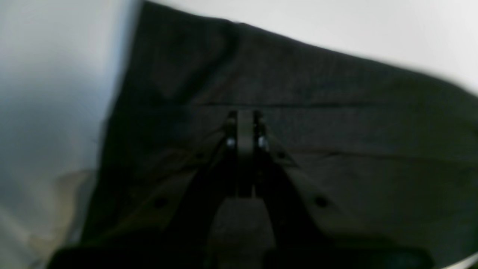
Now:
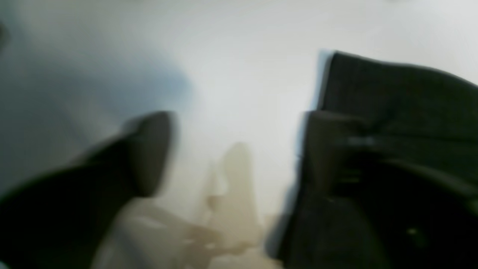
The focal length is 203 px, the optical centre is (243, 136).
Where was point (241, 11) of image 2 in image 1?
out of view
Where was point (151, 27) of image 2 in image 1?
out of view
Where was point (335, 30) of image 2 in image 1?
out of view
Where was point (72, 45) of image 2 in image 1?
out of view
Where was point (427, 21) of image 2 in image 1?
out of view
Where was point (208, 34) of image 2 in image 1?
out of view
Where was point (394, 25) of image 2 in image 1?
out of view
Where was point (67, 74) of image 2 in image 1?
out of view
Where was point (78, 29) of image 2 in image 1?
out of view
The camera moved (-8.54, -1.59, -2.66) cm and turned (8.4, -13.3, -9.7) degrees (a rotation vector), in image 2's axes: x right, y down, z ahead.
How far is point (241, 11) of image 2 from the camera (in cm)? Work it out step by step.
Same point in image 1: out of view, so can't triangulate
Depth by eye ≈ 21.6 cm
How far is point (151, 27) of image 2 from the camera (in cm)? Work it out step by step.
Same point in image 1: out of view, so can't triangulate
Depth by eye ≈ 22.3 cm
